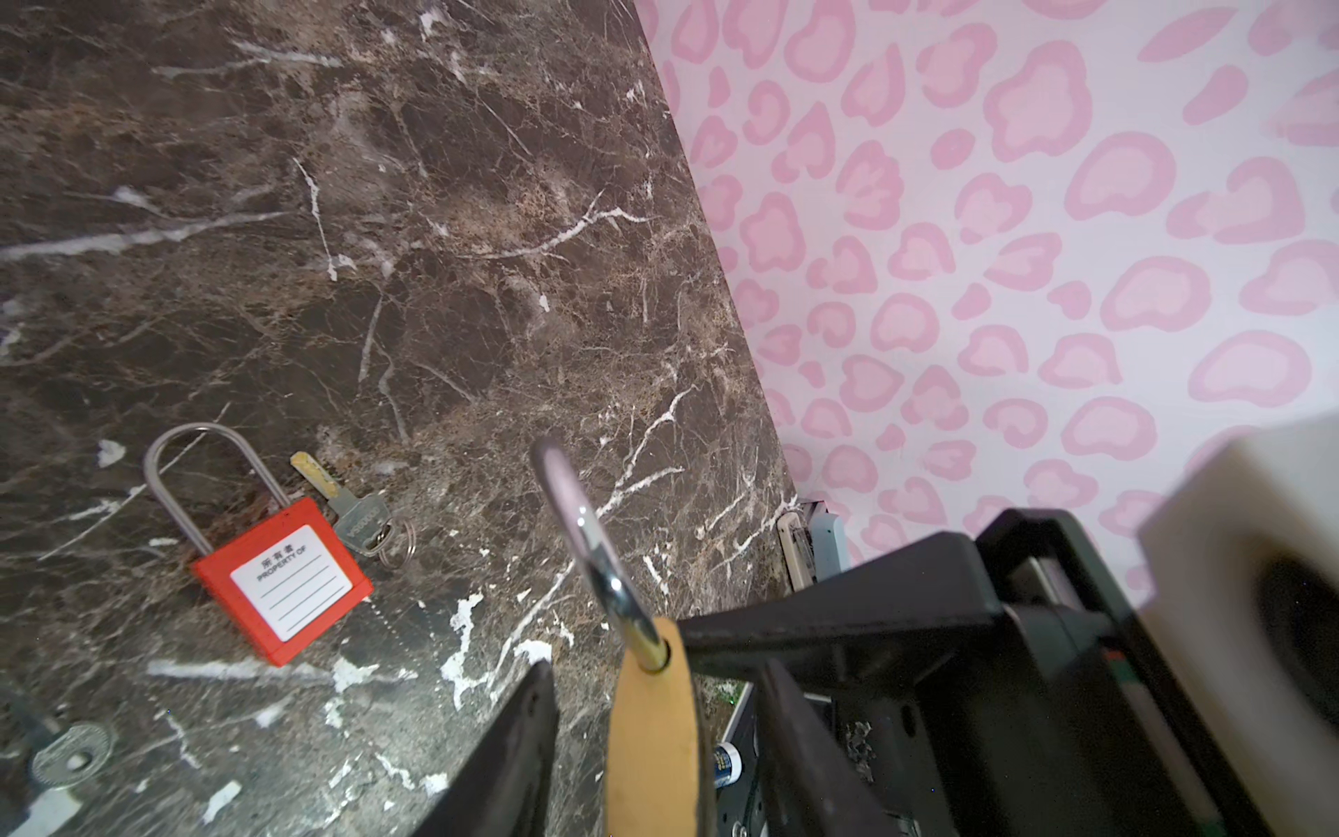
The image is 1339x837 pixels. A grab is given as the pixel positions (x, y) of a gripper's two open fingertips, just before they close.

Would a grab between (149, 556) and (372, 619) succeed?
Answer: Yes

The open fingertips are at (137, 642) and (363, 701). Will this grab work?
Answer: No

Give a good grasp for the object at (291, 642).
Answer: [[190, 642], [355, 528]]

